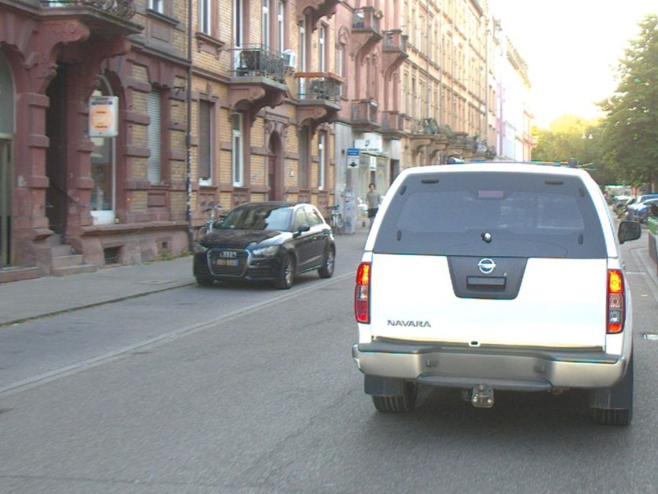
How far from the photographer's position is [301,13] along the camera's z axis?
1382 inches

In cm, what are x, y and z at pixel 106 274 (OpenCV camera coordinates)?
(-405, 47, 1960)

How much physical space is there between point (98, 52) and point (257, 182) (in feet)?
36.4

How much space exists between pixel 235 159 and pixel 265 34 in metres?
4.58

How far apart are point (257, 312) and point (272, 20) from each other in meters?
19.5

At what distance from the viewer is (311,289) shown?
712 inches

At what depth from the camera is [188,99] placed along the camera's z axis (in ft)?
85.5

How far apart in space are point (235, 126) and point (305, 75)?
588cm

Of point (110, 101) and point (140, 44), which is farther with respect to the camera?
point (140, 44)

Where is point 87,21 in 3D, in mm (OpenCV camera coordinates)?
(-4339, -3869, 19171)

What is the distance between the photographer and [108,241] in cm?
2163

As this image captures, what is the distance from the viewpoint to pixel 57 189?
20.7 meters

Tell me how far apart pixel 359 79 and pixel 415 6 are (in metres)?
14.3

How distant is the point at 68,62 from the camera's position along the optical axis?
67.2ft

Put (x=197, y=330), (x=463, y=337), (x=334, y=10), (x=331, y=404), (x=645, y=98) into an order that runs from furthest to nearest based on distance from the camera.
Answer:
(x=645, y=98) > (x=334, y=10) > (x=197, y=330) > (x=331, y=404) > (x=463, y=337)

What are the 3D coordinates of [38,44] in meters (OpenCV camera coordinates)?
(-5.14, -3.42, 18.92)

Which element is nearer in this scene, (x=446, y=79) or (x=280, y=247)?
(x=280, y=247)

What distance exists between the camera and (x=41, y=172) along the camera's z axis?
1913 centimetres

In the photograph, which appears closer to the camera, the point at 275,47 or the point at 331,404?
the point at 331,404

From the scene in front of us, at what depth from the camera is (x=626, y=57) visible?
65935 millimetres

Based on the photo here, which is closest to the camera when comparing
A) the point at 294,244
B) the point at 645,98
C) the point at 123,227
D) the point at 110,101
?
the point at 294,244

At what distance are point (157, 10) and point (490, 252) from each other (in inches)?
743

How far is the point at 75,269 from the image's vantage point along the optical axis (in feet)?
64.8
